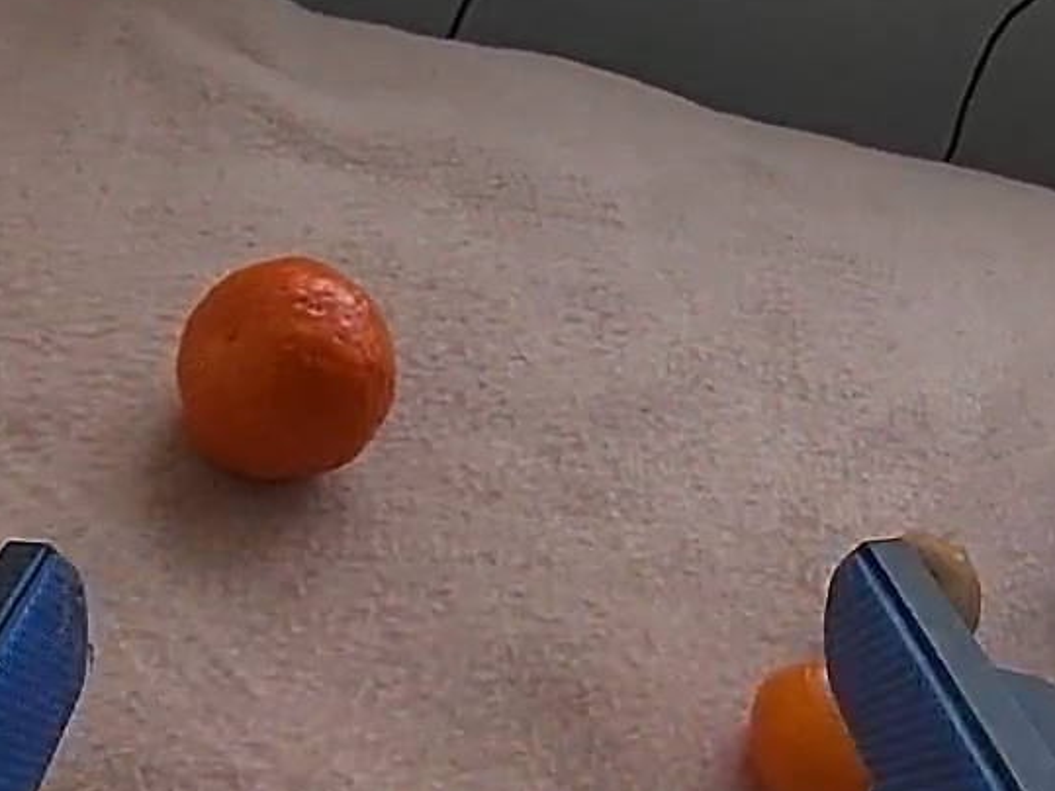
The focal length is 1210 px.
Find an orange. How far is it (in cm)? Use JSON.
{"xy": [288, 345], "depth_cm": 20.8}
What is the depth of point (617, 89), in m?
0.367
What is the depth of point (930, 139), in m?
0.547
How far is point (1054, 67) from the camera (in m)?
0.526
